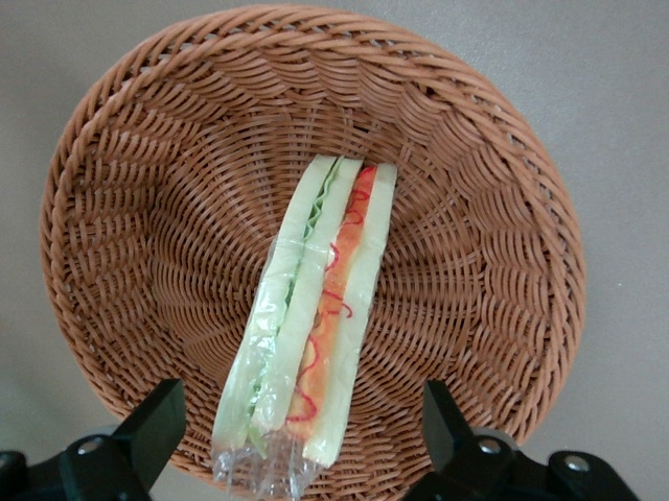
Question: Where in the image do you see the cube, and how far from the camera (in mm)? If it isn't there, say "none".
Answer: none

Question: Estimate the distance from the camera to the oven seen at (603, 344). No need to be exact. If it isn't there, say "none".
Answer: none

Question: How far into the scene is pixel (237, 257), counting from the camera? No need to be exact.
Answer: 259 mm.

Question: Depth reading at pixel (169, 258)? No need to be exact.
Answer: 266 mm.

